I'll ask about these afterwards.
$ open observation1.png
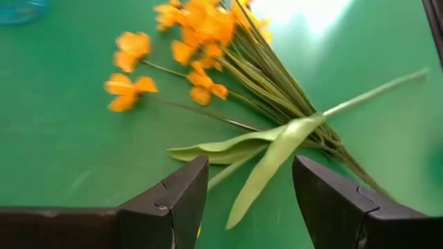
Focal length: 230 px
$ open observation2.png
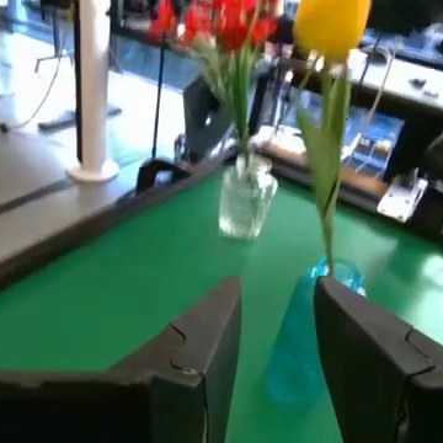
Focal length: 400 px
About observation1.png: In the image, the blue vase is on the left.
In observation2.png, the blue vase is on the right.
